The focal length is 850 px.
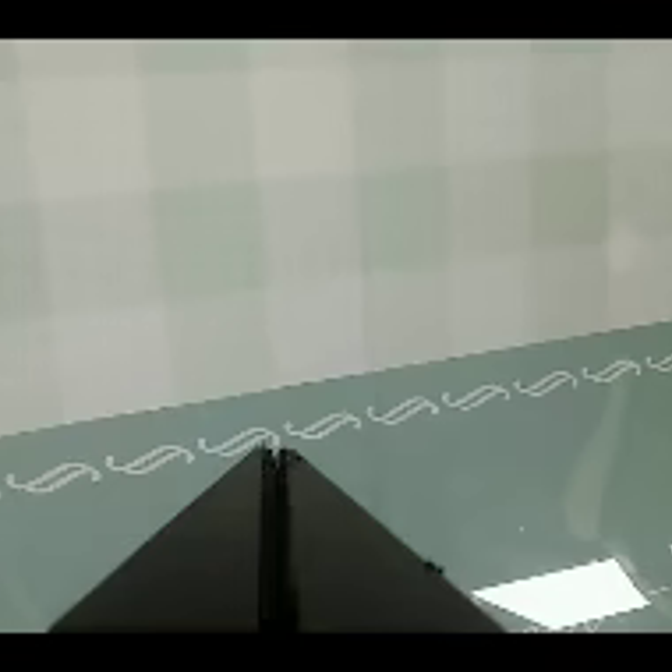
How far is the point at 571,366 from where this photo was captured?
381 millimetres

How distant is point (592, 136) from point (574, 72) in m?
0.028

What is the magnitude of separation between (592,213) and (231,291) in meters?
0.164

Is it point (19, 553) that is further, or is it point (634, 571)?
point (634, 571)

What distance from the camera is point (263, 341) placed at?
12.75 inches

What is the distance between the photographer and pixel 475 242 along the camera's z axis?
0.353m

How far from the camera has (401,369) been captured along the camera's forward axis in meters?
0.349

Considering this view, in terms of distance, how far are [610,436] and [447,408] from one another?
87 millimetres

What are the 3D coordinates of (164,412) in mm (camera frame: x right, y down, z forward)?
(-64, 28, 313)

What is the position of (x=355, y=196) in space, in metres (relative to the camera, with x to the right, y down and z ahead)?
(0.007, -0.054, 0.329)

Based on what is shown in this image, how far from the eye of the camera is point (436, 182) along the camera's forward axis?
13.46 inches

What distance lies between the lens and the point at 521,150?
0.355 meters

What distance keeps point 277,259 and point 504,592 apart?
0.186 m

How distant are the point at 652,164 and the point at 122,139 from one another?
23.0 cm

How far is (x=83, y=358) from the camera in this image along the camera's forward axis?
298mm

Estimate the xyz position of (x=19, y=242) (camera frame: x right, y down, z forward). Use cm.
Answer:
(-10.7, -3.2, 28.4)

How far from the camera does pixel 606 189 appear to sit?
14.71 inches

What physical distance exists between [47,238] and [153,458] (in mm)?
89

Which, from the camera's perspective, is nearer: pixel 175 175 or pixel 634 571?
pixel 175 175

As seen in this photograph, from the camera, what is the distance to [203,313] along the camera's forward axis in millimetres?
313
